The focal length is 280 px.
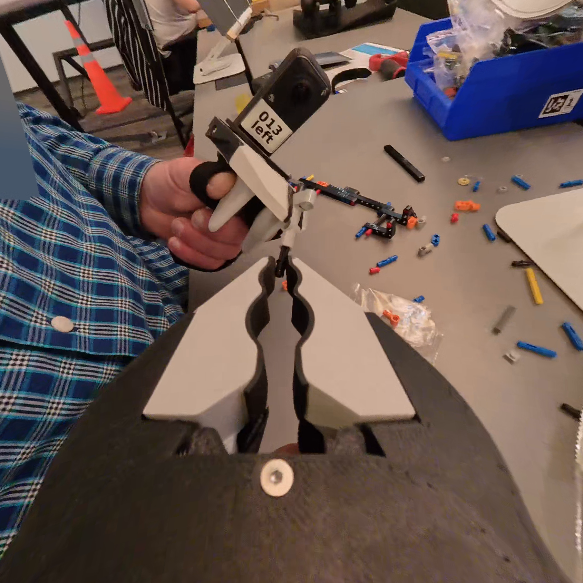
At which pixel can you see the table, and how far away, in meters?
(456,279), 0.286 meters

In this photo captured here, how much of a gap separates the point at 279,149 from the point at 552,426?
49.3 cm

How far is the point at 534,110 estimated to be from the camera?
397 millimetres

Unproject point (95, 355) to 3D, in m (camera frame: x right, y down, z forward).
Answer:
(-0.125, 0.040, 0.171)

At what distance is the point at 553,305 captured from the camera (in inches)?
10.11

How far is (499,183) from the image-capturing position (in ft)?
1.182

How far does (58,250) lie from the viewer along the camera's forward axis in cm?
17.7

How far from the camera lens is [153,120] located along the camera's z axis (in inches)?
101.12

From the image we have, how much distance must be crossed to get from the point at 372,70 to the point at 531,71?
442 mm

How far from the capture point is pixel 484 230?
0.318 m

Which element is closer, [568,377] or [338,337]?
[338,337]

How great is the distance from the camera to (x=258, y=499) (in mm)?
47

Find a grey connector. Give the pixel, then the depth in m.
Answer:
(307, 200), 0.148 m

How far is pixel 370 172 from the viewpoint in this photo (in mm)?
412

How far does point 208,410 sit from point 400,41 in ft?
3.539

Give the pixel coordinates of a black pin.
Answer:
(281, 258)

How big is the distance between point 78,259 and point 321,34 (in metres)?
1.164

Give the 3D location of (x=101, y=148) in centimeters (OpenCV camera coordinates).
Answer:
(-19.3, -14.4, 26.9)

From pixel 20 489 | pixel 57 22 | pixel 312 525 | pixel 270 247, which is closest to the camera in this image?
pixel 312 525

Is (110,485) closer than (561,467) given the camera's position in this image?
Yes
